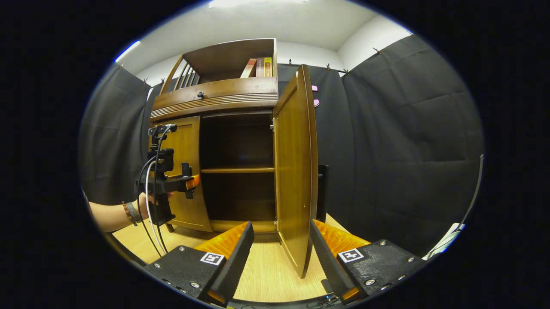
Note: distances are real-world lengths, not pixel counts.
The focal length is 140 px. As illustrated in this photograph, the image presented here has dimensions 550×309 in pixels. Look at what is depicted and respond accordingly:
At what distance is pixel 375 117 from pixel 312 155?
100.7cm

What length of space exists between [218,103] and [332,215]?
1188 mm

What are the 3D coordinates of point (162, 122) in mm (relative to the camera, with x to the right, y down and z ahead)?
(-492, -174, 426)

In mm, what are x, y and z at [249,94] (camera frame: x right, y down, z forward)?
(-97, -265, 453)

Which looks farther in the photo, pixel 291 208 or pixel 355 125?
pixel 355 125

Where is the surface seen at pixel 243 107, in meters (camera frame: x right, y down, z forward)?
(-0.118, -0.204, 0.458)

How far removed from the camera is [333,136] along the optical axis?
1.002m

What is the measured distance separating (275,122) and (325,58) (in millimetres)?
1628

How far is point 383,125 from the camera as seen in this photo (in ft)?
2.428

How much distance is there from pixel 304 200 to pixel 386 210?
0.952 meters

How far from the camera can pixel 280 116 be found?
357mm

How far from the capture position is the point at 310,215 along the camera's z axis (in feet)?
0.559

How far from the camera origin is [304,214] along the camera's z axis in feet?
0.629

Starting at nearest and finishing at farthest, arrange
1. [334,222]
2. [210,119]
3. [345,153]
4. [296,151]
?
1. [296,151]
2. [210,119]
3. [334,222]
4. [345,153]

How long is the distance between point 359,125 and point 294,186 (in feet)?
3.355

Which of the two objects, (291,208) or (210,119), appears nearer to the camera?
(291,208)

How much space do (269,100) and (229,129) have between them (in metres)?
0.447

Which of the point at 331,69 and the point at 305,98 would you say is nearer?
the point at 305,98

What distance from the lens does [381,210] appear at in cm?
72.1

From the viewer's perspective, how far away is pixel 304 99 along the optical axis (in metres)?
0.174

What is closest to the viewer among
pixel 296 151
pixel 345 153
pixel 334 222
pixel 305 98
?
pixel 305 98

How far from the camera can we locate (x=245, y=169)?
17.97 inches

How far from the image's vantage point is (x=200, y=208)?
456mm
